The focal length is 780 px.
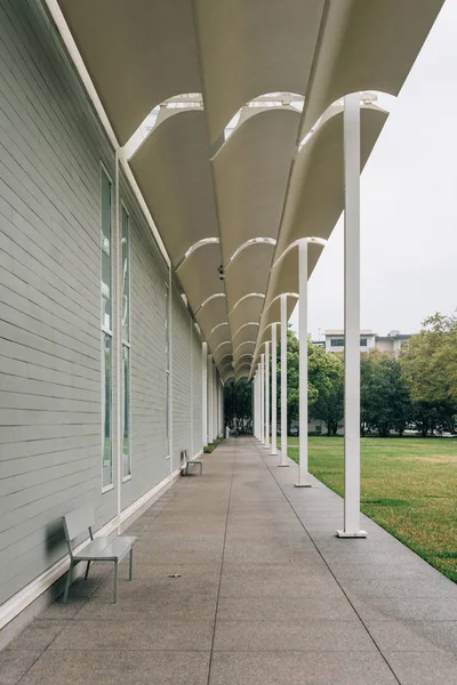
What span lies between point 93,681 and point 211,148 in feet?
23.1

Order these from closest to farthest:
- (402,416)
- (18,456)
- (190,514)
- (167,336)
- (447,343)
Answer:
(18,456)
(190,514)
(167,336)
(447,343)
(402,416)

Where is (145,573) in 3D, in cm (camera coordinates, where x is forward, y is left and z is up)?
(748, 80, -223)

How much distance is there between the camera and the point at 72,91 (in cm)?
736

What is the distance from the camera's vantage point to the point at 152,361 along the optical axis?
13953 mm

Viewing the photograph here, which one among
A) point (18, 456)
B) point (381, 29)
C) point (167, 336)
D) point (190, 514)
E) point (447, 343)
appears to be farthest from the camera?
point (447, 343)

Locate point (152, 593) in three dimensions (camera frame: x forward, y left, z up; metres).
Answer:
(6.68, 0.65, -2.15)

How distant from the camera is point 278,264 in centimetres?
1680

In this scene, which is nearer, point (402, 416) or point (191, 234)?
point (191, 234)

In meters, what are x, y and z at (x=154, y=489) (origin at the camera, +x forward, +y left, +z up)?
(13.93, 1.32, -2.63)

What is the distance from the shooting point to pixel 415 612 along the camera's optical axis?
593 centimetres

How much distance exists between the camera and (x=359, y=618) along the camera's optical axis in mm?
5777

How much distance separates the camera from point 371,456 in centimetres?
2992

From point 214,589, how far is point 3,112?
4251 millimetres

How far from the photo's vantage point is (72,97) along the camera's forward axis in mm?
7375

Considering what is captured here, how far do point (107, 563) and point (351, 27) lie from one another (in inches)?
221

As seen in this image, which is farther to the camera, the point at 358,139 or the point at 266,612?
the point at 358,139

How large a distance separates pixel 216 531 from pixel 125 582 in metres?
3.15

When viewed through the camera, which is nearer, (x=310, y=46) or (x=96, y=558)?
(x=96, y=558)

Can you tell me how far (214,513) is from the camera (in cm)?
1195

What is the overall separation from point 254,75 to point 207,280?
36.3 ft

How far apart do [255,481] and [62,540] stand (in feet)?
36.2

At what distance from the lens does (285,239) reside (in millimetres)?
13781
